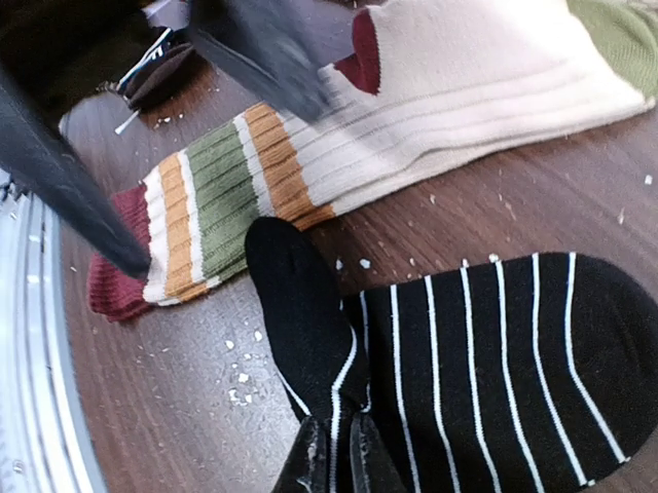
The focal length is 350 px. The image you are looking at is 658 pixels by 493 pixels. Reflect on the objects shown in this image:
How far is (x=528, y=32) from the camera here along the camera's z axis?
123 millimetres

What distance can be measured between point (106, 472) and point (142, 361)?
6.4 cm

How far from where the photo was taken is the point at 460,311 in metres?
0.104

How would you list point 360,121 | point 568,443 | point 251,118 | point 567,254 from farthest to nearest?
1. point 251,118
2. point 360,121
3. point 567,254
4. point 568,443

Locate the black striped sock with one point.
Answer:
[494,359]

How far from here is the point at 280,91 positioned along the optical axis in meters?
0.093

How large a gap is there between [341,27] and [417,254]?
17.2 cm

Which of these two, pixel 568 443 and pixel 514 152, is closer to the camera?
pixel 568 443

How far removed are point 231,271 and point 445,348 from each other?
8.8 centimetres

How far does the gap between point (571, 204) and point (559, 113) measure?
38 mm

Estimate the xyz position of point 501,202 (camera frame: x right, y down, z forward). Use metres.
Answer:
(0.061, -0.015, 0.117)

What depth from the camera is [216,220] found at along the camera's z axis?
0.147 m

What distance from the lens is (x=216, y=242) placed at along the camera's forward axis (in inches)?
5.58

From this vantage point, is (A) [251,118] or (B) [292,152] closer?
(B) [292,152]

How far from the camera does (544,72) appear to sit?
119 millimetres

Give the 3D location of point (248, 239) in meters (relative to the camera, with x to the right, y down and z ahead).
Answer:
(-0.032, -0.002, 0.130)

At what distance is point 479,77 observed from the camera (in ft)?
0.420

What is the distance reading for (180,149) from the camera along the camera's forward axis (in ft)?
0.653
